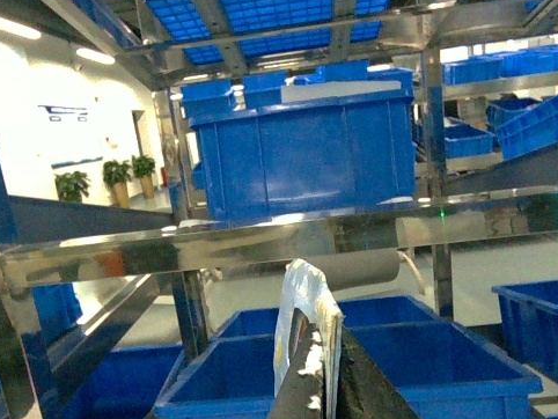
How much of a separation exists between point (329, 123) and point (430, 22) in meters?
0.422

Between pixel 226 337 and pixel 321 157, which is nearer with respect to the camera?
pixel 321 157

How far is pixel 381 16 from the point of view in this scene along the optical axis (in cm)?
86.7

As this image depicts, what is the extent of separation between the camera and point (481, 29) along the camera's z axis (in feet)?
3.453

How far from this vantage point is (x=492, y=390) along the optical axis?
52.6cm

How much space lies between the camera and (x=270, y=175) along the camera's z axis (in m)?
0.738

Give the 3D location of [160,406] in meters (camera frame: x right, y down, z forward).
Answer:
(-0.148, 0.247, 0.572)

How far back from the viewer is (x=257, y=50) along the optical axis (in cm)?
101.9

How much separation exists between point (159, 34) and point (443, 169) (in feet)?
2.315

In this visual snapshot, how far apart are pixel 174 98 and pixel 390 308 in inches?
28.71

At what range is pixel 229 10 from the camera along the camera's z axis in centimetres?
84.9

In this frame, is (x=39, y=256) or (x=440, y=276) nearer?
(x=39, y=256)

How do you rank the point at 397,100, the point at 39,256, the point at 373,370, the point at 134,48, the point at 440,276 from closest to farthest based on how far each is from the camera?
the point at 373,370
the point at 39,256
the point at 397,100
the point at 134,48
the point at 440,276

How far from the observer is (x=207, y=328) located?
48.11 inches

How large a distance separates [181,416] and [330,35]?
0.752 m

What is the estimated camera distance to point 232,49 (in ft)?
3.152

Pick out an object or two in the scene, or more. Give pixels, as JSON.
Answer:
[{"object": "bag", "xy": [306, 308]}]

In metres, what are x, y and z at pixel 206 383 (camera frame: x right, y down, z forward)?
(-0.120, 0.291, 0.765)
